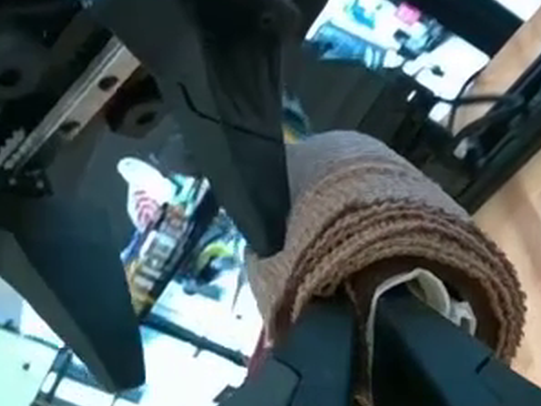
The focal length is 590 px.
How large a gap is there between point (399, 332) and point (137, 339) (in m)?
0.116

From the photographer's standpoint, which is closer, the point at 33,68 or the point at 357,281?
the point at 357,281

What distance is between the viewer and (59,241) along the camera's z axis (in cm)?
18.9

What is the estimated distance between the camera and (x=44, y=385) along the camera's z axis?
4.762m

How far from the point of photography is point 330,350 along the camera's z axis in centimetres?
7.7

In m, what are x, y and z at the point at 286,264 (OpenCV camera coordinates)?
(0.003, 0.012, 0.111)

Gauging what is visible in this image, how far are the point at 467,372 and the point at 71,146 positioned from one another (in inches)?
6.15

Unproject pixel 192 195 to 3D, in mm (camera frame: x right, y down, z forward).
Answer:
(-317, -28, 2434)

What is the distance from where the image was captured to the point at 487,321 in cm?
10.7

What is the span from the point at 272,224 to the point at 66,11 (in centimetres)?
8.8

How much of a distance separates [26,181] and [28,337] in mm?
5115

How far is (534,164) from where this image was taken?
46.7cm

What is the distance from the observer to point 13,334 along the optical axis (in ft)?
15.697

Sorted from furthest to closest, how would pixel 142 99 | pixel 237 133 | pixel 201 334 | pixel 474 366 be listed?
pixel 201 334
pixel 142 99
pixel 237 133
pixel 474 366

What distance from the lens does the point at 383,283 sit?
3.89 inches

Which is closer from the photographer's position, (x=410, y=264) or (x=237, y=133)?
(x=410, y=264)

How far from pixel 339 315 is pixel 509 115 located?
0.457 metres

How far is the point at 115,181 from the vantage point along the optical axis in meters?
3.589

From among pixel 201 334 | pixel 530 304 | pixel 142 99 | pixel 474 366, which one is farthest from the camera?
pixel 201 334

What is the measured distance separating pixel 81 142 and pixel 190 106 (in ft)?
0.207

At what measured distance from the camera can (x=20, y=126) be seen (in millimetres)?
185

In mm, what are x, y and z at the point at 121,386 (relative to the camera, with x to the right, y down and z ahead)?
(-41, 51, 162)

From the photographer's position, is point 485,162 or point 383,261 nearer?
point 383,261
